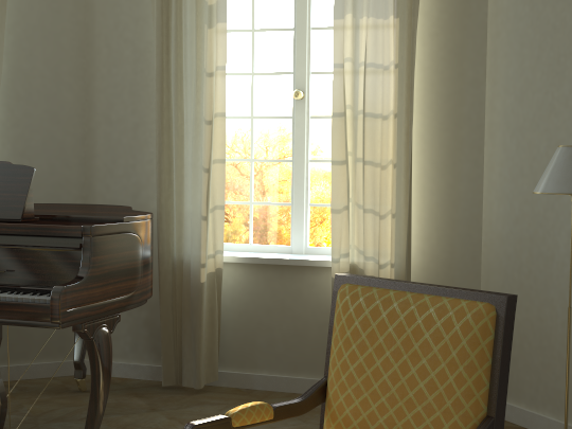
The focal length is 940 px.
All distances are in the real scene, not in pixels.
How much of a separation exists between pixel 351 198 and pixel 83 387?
2062 mm

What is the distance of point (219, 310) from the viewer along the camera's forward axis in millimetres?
5981

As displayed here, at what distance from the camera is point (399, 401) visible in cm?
267

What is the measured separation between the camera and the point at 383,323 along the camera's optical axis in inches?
108

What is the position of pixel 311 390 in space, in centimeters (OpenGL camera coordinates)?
(8, -55, -291)

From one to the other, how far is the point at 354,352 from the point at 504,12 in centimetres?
317

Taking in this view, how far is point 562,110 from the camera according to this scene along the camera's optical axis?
16.2ft

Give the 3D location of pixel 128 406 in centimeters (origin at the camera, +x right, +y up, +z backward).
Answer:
(-93, -114, -562)

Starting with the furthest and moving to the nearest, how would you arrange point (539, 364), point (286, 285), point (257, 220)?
1. point (257, 220)
2. point (286, 285)
3. point (539, 364)

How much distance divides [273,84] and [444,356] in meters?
3.98

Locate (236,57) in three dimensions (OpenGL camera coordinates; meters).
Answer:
(-0.33, 1.06, -6.38)

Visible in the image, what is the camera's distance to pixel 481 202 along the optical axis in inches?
219

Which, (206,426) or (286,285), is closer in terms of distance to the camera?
(206,426)

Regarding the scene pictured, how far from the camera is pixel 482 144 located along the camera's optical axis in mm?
5539

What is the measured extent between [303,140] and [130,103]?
118 cm

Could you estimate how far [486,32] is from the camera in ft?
18.1

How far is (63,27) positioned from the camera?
6.33 meters

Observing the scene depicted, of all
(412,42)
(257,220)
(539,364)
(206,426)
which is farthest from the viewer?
(257,220)

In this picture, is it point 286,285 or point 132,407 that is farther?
point 286,285

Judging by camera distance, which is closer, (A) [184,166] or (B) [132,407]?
(B) [132,407]

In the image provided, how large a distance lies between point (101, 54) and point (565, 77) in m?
3.09

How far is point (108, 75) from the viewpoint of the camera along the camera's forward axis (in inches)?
250

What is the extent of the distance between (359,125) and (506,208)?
3.30 ft
